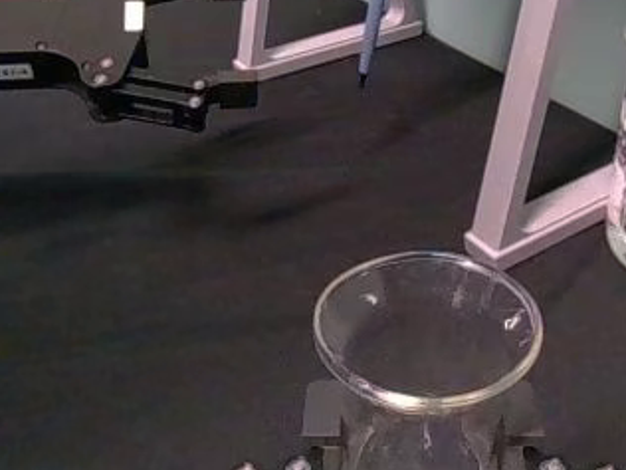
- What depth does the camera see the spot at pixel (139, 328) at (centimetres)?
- I'd say 38.2 cm.
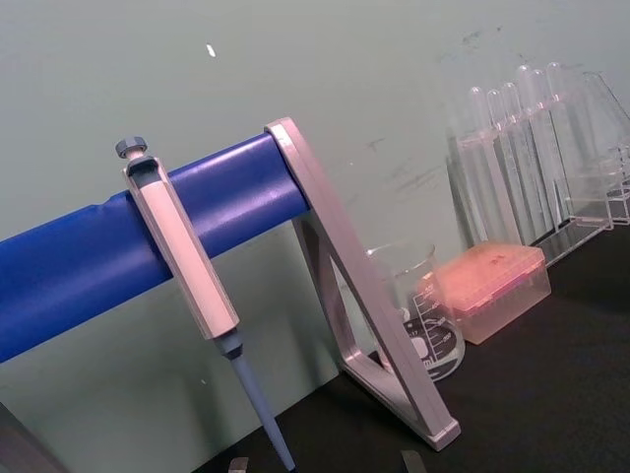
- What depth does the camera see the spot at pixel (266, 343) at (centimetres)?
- I'd say 47.1 cm.
